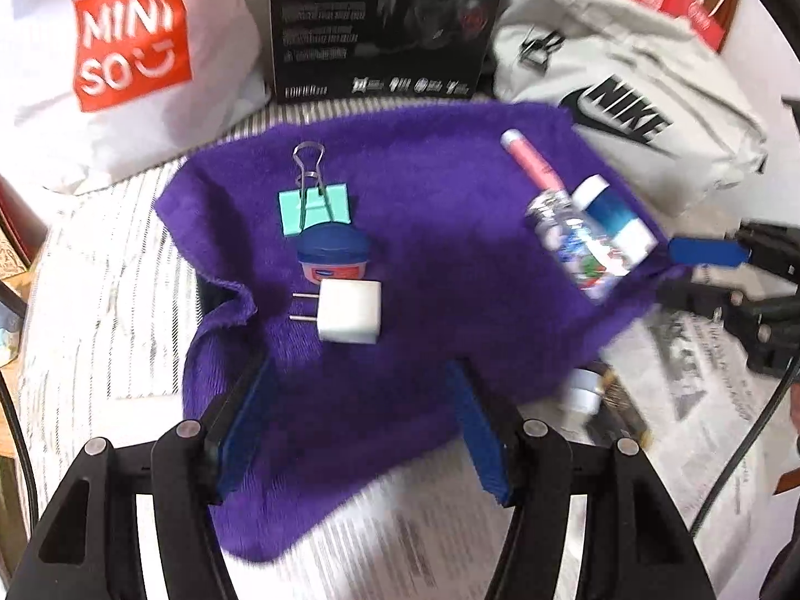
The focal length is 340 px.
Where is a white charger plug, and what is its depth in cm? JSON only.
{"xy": [350, 309], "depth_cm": 15.6}
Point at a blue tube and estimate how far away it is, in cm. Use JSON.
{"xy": [615, 217], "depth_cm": 20.2}
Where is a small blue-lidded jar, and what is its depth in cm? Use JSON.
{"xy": [332, 257], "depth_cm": 16.3}
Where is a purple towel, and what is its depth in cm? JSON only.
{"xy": [433, 201], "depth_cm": 23.1}
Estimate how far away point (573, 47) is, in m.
0.239
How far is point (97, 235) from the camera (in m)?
0.205
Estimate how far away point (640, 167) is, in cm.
25.9
